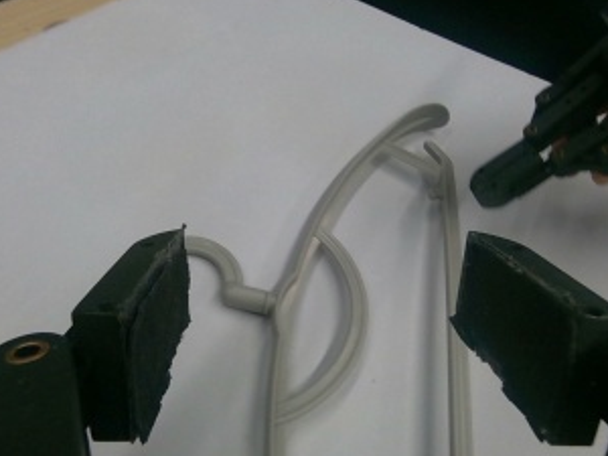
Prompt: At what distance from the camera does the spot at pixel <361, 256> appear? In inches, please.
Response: ~11.4 in.

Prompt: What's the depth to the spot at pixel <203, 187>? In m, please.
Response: ~0.300 m.

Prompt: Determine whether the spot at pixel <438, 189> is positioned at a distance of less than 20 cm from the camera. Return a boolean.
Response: False

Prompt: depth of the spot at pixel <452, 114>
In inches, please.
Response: ~16.0 in.

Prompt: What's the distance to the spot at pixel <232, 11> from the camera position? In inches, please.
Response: ~17.7 in.

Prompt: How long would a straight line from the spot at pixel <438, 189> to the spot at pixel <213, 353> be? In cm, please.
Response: ~21.0 cm.

